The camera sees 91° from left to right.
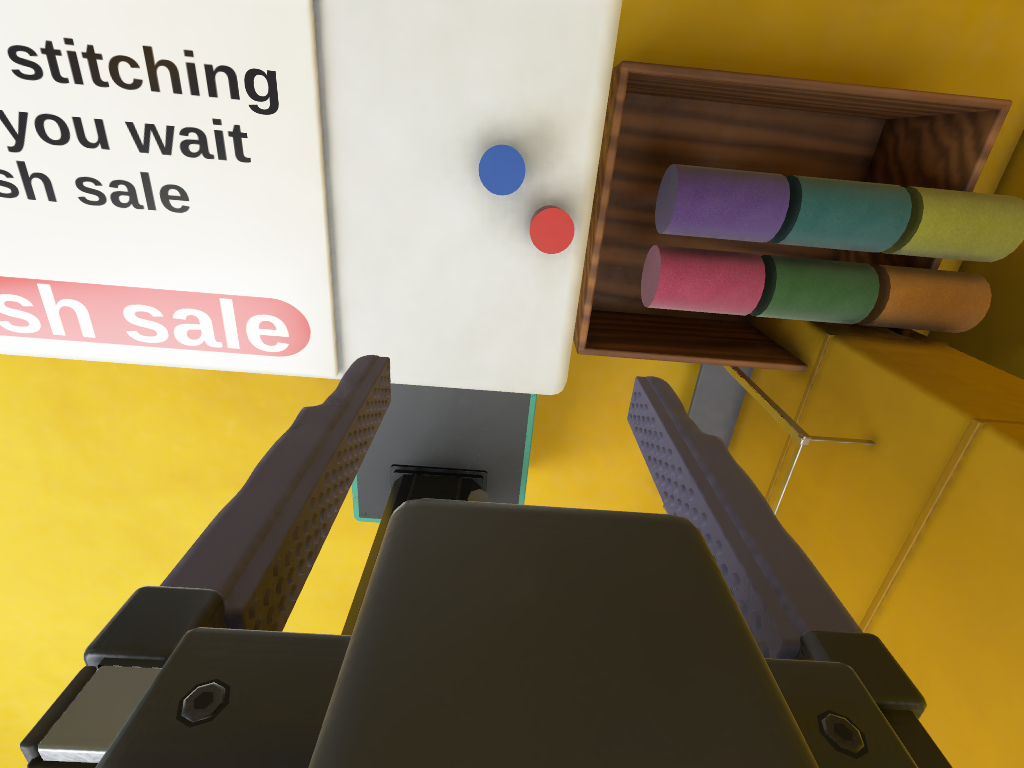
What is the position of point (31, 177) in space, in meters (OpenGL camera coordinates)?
(-0.372, 0.160, -0.386)

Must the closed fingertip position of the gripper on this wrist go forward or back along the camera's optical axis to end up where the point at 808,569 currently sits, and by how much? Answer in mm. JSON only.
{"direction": "back", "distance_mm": 79}

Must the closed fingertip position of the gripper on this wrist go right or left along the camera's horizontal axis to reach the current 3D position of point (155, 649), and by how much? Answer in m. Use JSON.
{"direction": "left", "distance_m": 0.045}

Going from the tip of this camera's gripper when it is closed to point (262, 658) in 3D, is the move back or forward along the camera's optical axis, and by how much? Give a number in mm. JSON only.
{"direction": "back", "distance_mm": 113}

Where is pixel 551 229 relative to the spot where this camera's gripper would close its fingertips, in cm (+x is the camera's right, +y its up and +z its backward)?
(3.0, 11.9, -21.0)

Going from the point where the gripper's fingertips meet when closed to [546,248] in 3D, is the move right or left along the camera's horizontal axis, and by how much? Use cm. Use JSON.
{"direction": "right", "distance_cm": 2.7}

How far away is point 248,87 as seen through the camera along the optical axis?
36.1 cm

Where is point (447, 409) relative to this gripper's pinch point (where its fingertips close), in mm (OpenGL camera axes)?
(-135, -52, -878)

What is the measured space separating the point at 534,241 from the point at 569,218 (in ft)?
0.102

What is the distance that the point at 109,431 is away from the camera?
4.415 feet

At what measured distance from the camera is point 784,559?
91mm

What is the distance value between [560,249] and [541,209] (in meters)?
0.039

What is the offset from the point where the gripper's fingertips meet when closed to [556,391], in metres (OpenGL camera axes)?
(0.043, -0.006, -0.310)

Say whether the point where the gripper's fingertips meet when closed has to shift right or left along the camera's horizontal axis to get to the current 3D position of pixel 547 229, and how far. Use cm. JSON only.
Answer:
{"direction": "right", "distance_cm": 2.7}

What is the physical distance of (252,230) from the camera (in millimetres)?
404

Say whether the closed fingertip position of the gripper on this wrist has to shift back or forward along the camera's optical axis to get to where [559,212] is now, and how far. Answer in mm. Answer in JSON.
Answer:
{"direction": "forward", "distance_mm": 205}

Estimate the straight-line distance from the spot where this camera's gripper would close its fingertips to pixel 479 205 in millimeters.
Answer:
278

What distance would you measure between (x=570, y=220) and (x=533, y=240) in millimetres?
31

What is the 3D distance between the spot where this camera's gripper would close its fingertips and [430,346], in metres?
0.298

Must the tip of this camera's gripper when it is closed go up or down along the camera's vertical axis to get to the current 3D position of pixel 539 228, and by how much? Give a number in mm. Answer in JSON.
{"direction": "up", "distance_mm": 120}
